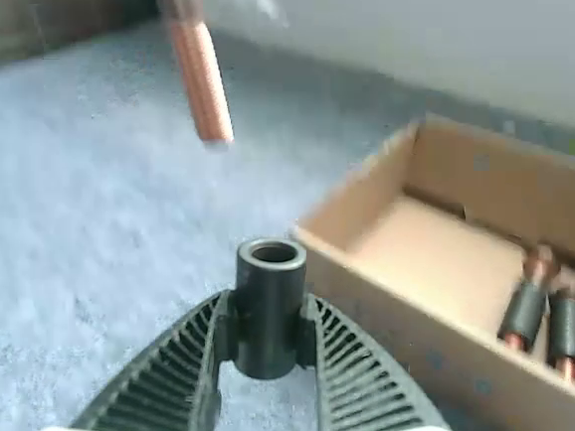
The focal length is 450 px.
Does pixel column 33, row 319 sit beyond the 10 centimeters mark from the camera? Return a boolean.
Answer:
true
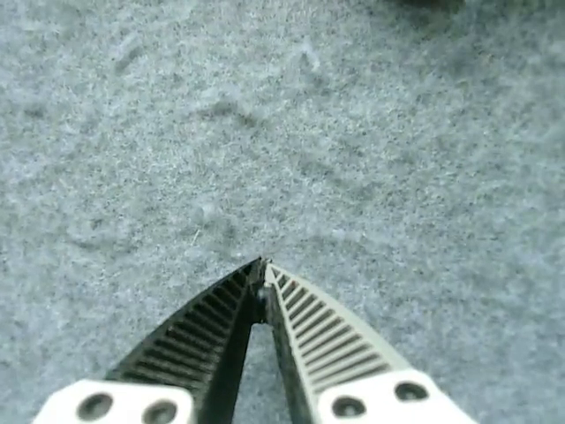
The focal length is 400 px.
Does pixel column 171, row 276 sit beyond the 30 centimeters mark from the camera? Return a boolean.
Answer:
false
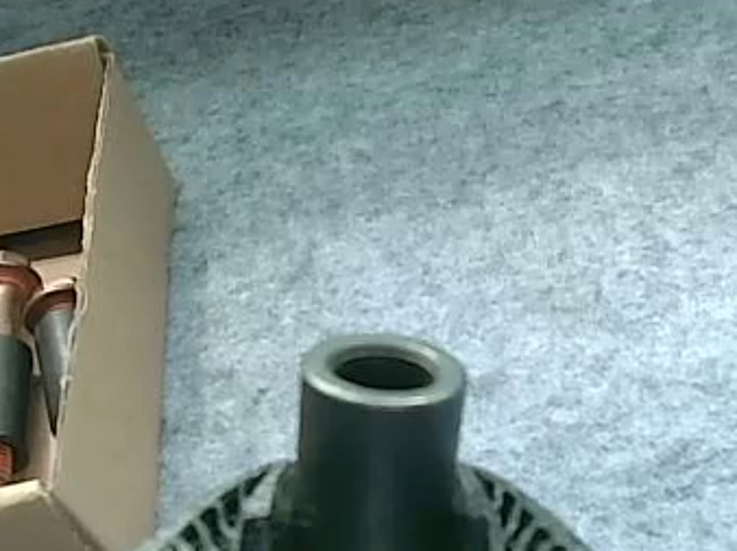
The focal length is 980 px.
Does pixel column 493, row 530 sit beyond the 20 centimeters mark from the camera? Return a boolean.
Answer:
false
